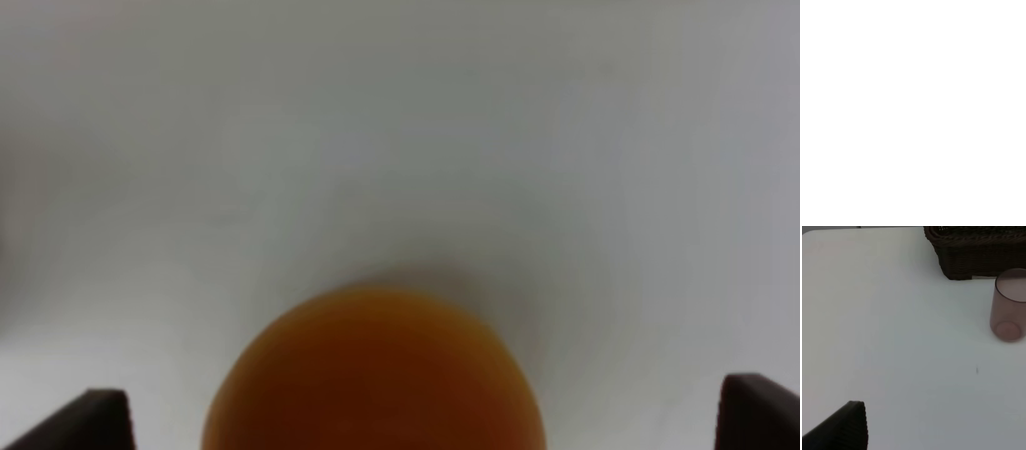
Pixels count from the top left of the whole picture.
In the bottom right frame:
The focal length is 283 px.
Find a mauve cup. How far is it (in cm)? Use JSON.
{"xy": [1017, 304], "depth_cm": 37.5}
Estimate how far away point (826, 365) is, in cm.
42.9
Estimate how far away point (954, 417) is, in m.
0.372
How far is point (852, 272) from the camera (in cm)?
57.0
